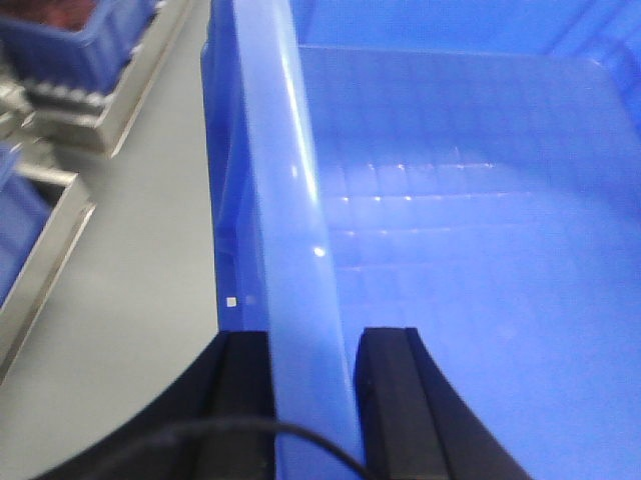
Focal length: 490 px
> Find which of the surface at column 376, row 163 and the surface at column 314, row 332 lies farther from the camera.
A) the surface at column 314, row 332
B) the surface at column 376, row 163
B
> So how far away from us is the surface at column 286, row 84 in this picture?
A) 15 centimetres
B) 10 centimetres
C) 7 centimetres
B
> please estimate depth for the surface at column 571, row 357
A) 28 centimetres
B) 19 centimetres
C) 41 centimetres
A
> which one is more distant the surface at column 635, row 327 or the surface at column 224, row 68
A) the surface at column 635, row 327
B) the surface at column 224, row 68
A
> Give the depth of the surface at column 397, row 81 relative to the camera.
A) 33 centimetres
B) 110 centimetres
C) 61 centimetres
A
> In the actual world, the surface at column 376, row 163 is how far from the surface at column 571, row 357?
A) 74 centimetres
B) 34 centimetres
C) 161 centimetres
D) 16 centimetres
D
